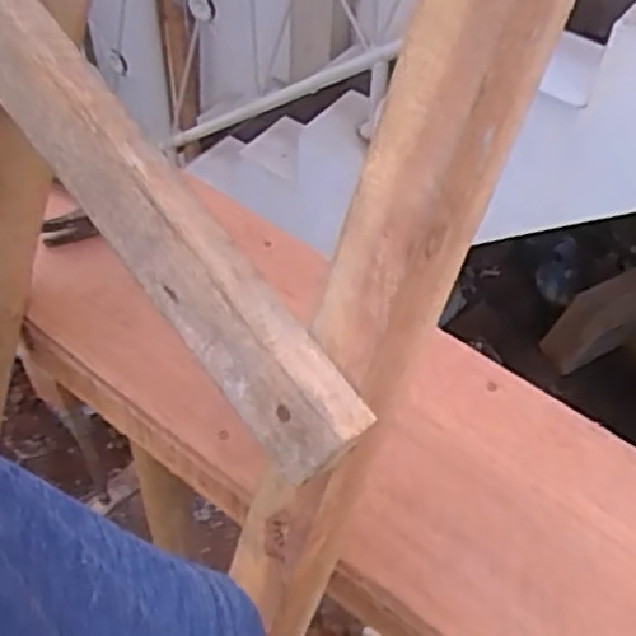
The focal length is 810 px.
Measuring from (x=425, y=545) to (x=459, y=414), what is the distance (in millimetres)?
92

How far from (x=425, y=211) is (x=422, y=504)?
224mm

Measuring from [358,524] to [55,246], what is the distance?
30.5 cm

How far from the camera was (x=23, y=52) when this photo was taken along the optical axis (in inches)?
15.23

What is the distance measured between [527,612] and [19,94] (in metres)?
0.378

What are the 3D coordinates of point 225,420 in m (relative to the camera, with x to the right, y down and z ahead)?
(-0.059, 0.065, 0.510)

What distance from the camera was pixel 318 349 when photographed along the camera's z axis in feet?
1.180

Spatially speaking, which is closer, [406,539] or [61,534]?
[61,534]

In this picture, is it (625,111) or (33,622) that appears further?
(625,111)

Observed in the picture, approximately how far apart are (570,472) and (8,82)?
1.267ft

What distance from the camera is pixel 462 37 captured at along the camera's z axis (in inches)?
11.60

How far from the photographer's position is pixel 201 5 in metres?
2.237

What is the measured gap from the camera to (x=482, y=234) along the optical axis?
6.414 feet

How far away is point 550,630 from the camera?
440mm

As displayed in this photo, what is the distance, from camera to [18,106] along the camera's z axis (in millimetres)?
396

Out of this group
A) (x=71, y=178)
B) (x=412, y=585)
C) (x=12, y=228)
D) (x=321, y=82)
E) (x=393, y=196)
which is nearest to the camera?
(x=393, y=196)

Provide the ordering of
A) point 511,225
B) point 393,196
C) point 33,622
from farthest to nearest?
point 511,225
point 393,196
point 33,622

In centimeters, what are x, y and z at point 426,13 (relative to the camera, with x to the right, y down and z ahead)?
(3.9, -10.9, 29.9)

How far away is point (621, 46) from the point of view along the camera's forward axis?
5.342 feet

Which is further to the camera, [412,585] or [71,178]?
[412,585]

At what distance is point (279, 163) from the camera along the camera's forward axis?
7.883 feet

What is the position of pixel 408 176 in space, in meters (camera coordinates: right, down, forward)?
(0.035, -0.055, 0.319)
